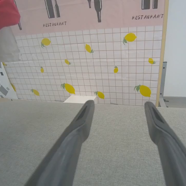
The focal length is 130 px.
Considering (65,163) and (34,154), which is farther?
(34,154)

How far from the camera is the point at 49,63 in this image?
102.9 centimetres

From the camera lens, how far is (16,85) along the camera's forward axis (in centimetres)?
125.4

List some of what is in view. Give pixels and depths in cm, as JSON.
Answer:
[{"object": "panel", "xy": [94, 56], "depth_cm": 88.1}]

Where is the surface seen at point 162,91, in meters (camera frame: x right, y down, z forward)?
(0.564, -0.015, 0.961)

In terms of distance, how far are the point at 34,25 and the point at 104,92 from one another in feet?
2.22

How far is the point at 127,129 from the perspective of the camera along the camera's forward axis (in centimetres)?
30.1

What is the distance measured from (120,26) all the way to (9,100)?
1271mm

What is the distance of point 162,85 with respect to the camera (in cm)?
93.7

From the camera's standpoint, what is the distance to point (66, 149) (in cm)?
7.0

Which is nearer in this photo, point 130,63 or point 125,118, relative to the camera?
point 125,118

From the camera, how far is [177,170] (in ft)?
0.17

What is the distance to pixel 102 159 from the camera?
237 millimetres

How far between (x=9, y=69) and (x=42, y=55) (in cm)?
38.8

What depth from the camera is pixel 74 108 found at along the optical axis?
450mm

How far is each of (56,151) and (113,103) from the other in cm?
94.1

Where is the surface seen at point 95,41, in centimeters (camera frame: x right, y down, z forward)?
(1.9, -33.2, 83.4)

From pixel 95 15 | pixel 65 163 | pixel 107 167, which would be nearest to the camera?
pixel 65 163
